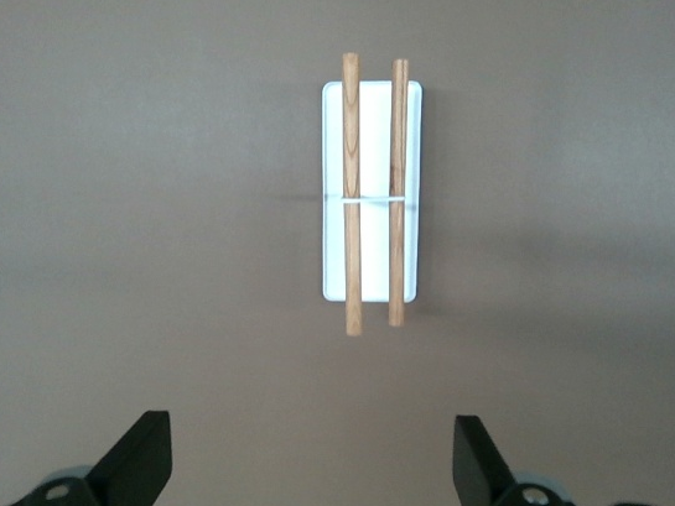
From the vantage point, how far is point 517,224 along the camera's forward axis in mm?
532

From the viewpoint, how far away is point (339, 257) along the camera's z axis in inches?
21.47

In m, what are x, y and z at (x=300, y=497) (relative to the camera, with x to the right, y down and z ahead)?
(-0.047, 0.311, 0.601)

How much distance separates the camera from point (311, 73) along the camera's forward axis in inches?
20.68

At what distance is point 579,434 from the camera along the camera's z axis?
561 millimetres

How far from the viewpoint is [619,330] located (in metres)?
0.54

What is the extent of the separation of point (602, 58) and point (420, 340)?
1.188ft

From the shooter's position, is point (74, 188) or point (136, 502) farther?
point (74, 188)

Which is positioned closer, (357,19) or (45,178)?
(357,19)

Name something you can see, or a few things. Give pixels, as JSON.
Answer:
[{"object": "rack", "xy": [370, 194]}]

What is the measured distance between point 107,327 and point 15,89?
292 millimetres

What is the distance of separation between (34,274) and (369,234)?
0.41m

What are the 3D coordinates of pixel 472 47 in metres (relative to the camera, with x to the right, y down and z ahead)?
(0.143, -0.218, 0.509)

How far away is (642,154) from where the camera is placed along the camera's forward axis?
1.678 feet

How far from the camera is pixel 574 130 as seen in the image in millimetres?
513

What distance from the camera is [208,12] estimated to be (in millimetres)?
523

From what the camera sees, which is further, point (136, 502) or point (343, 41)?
point (343, 41)

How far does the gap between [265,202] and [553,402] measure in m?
0.41
